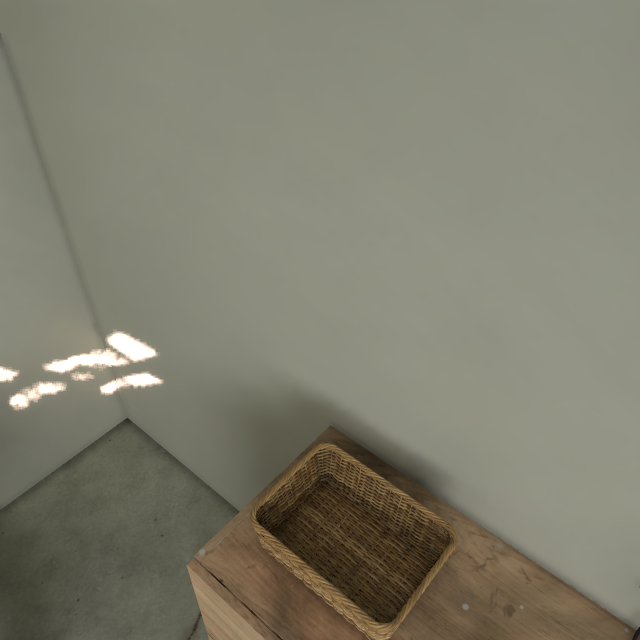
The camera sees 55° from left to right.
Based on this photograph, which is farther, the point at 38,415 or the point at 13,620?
the point at 38,415

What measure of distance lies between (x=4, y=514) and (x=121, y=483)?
0.388m

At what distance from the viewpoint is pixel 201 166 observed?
1.173m

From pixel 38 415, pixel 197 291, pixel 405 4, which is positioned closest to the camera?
pixel 405 4

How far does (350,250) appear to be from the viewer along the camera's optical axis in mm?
1016

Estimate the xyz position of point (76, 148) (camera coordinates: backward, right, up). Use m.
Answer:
(-1.479, -0.592, 0.417)

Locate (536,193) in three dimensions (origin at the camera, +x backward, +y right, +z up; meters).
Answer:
(-0.740, 0.263, 0.154)

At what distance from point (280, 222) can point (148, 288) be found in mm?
658

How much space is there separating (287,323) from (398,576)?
1.730ft

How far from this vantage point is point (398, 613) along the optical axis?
1046 mm

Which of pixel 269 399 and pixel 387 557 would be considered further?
pixel 269 399

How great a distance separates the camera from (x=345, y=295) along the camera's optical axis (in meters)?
1.087

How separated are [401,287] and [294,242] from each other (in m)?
0.234

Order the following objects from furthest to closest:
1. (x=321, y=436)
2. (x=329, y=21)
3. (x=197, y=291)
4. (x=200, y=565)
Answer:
(x=197, y=291)
(x=321, y=436)
(x=200, y=565)
(x=329, y=21)

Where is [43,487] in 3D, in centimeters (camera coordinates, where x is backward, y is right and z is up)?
(-215.0, -97.7, -59.2)

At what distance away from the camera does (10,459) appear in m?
2.021

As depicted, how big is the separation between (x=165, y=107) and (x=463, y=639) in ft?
3.567

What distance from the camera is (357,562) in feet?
3.678

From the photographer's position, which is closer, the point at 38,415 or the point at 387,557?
the point at 387,557

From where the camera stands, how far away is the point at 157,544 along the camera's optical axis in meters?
1.993

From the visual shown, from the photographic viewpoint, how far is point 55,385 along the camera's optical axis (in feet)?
6.660

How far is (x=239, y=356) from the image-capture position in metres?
1.483

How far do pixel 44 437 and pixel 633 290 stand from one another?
195.4cm
